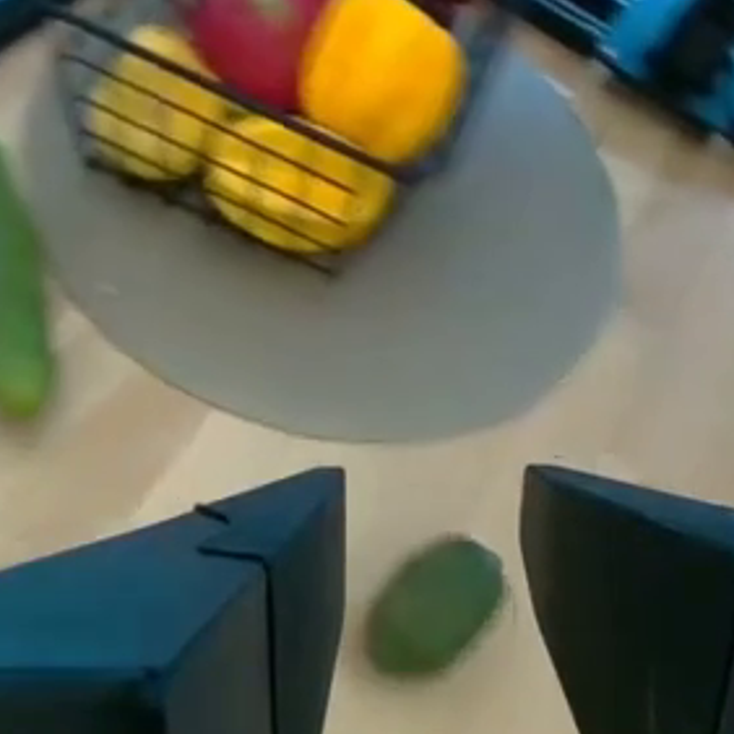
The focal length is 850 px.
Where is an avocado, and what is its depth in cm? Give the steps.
Location: (430, 605)
Edges: (374, 668), (491, 550)
Size in pixels = sqrt((491 - 374)^2 + (668 - 550)^2) = 166 px
True size ≈ 7.7 cm
Distance from the camera = focal length * true size / size in pixels = 850 * 7.7 / 166 = 39.4 cm
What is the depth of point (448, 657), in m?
0.371
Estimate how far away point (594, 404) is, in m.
0.506
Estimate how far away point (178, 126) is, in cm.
45.3
